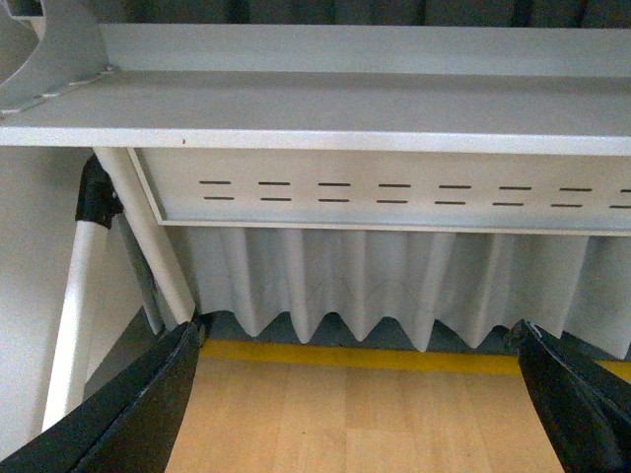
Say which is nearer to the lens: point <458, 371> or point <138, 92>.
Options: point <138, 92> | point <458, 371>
point <138, 92>
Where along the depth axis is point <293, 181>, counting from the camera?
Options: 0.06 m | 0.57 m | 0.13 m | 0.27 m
0.57 m
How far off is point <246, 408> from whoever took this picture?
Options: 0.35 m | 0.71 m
0.71 m
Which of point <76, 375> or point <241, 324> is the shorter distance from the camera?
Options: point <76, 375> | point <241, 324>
point <76, 375>
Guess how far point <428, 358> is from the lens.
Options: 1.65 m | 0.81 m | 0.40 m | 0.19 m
0.81 m
